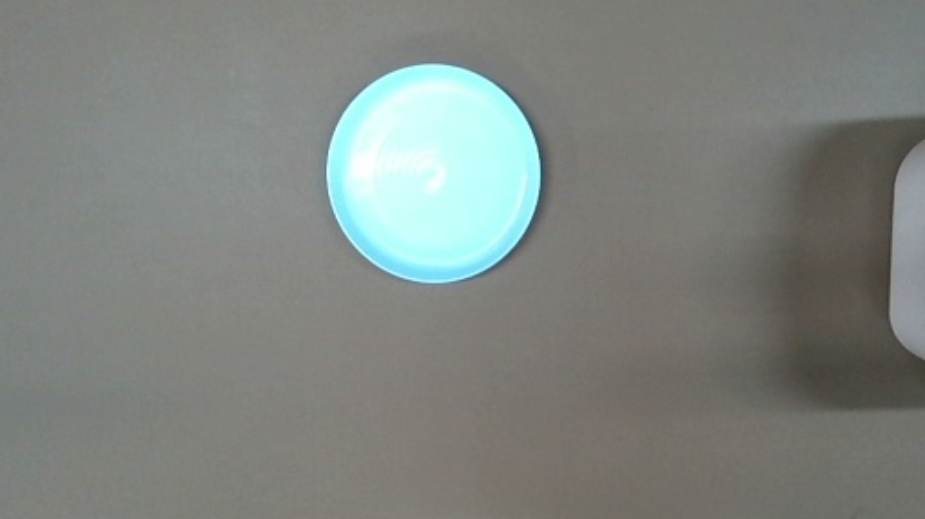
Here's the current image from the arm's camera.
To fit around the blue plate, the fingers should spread 18.5 centimetres.
